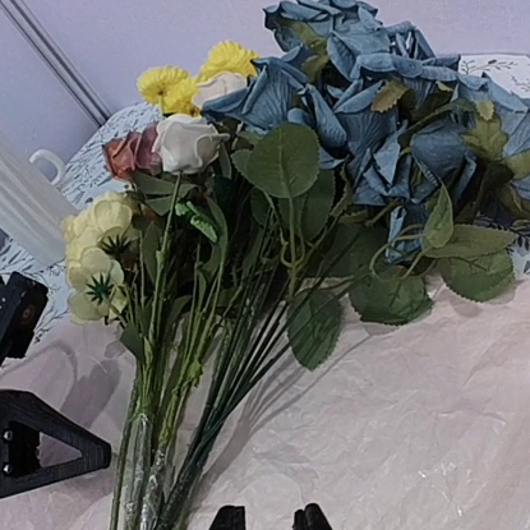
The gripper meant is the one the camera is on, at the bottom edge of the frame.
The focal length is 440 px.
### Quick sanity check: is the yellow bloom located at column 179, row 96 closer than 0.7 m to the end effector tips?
yes

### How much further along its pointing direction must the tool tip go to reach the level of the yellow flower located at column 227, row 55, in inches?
approx. 16.2 in

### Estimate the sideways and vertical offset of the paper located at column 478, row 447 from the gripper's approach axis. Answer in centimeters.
right 10.0 cm, down 5.2 cm

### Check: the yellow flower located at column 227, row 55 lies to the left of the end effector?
yes

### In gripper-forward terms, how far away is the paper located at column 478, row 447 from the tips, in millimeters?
approx. 69 mm

